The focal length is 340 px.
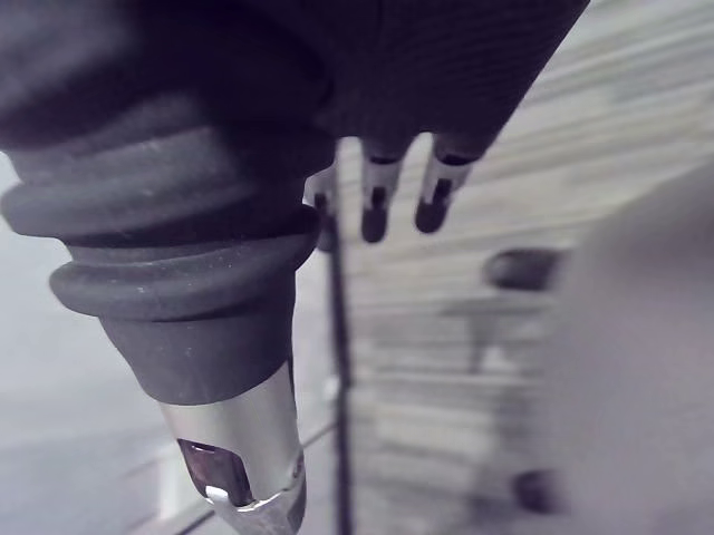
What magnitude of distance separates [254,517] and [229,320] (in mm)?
55

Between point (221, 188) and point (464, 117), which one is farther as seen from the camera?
point (464, 117)

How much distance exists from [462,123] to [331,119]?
0.135 feet

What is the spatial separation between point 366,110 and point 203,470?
0.305 ft

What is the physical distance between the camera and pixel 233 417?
7.2 cm

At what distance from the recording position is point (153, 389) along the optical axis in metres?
0.071

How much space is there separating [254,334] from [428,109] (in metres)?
0.069

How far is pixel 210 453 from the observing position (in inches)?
2.98

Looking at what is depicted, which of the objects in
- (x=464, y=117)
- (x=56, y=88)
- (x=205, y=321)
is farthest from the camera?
(x=464, y=117)

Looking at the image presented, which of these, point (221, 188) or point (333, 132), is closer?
point (221, 188)

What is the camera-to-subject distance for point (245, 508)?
0.266 ft

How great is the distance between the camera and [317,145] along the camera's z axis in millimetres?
67

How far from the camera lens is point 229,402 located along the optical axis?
70 mm

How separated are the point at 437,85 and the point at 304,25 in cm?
3.8

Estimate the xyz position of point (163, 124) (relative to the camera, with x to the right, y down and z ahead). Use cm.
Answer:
(-2.4, -2.0, 4.4)

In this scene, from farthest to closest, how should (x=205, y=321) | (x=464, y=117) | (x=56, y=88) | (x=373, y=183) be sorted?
(x=373, y=183) → (x=464, y=117) → (x=205, y=321) → (x=56, y=88)

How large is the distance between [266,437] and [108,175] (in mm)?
61

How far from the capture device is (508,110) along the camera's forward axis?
0.092 m

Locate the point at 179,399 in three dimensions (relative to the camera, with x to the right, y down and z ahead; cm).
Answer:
(-3.5, 2.4, 7.0)

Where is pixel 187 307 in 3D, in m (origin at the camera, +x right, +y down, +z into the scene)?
(-0.027, 0.004, 0.057)

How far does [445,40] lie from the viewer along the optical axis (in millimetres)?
63

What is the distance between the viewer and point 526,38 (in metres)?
0.068

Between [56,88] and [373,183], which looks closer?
[56,88]
